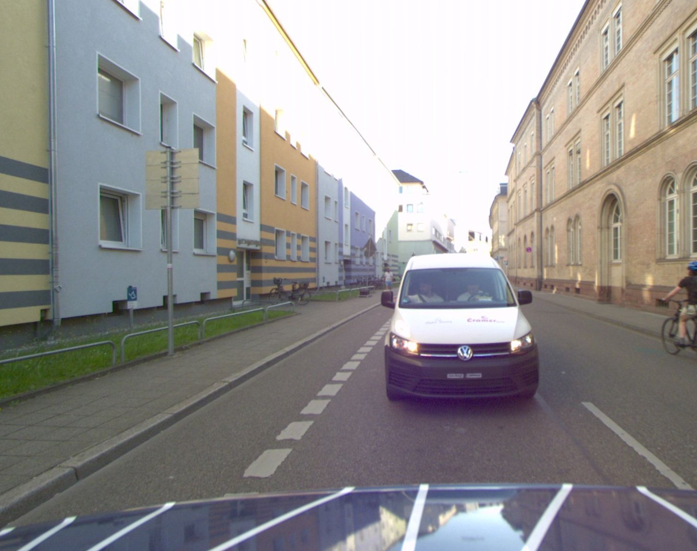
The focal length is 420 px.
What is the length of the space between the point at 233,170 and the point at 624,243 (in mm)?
14807

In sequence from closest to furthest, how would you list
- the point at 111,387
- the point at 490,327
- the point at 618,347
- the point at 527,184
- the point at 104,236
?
the point at 490,327
the point at 111,387
the point at 618,347
the point at 104,236
the point at 527,184

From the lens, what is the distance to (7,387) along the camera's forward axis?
6.24m

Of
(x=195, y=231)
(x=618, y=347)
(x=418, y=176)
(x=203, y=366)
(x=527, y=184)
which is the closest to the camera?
(x=203, y=366)

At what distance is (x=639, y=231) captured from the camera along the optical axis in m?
13.7

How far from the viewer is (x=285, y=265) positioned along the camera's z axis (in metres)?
20.2

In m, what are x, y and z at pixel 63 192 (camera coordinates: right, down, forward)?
(-5.28, -1.59, 9.26)

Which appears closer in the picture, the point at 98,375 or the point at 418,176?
the point at 98,375

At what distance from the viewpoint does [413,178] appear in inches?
2579

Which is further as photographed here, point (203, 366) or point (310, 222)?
point (310, 222)

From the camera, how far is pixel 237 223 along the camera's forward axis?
1594 cm

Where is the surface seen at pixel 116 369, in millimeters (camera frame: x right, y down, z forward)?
(-3357, 1408, 7131)

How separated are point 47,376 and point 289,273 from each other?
14.3 metres

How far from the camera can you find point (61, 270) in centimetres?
928

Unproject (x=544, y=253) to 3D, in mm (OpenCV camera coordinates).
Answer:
(14290, -1551, 28540)

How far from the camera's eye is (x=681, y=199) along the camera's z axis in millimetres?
10965

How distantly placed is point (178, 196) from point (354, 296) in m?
16.2

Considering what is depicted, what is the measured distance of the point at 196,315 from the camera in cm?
1379

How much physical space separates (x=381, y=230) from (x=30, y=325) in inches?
1377

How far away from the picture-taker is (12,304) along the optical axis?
8330 mm

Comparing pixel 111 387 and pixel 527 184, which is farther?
pixel 527 184

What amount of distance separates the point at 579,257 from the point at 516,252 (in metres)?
17.1

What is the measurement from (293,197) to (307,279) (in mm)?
4299
